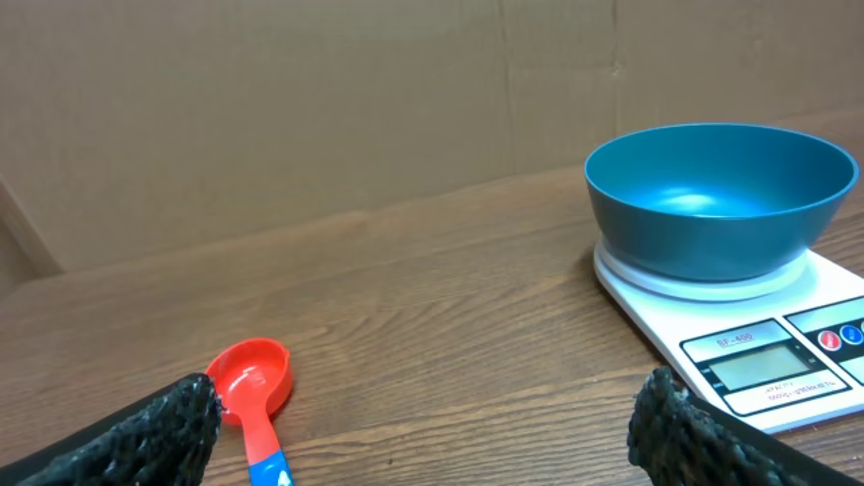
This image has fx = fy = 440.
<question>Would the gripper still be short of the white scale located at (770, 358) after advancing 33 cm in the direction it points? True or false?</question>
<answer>False</answer>
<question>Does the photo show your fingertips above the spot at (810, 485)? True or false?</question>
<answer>True</answer>
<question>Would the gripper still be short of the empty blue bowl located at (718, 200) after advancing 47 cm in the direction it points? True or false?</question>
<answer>False</answer>
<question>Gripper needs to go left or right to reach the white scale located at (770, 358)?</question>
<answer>right</answer>
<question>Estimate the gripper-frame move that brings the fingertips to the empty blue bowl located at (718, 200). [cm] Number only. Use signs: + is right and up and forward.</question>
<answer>(24.5, -5.8, 28.2)</answer>
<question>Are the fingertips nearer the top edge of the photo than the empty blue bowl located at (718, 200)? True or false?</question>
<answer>False</answer>
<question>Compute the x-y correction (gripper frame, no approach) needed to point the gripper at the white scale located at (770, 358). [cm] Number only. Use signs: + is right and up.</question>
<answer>(20.4, -10.5)</answer>
